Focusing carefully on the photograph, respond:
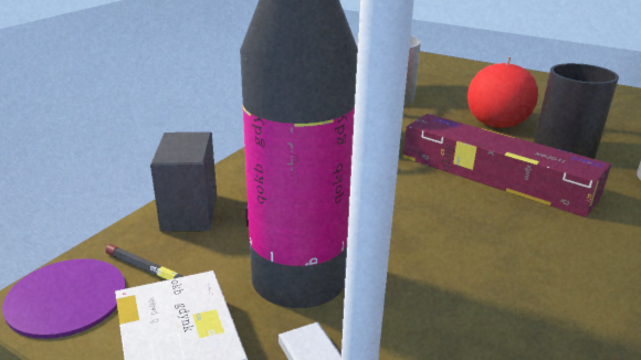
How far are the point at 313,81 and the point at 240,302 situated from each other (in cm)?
18.5

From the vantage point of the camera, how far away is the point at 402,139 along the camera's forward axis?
701 mm

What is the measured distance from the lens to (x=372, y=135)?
9.47 inches

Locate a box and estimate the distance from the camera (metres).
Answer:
(179, 343), 0.360 metres

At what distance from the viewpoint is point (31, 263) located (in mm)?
1964

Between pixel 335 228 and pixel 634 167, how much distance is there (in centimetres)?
41.0

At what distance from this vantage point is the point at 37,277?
1.475ft

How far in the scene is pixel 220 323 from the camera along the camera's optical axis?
0.378 meters

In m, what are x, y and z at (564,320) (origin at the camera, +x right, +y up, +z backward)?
(0.178, -0.103, -0.429)

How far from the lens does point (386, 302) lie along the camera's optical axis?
1.449ft

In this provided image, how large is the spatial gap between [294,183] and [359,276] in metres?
0.119

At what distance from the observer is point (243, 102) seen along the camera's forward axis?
381 mm

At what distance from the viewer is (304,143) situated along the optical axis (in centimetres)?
36.7

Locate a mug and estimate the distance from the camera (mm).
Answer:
[576, 107], 623 mm

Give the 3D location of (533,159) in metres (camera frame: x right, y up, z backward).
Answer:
(0.205, 0.019, -0.571)
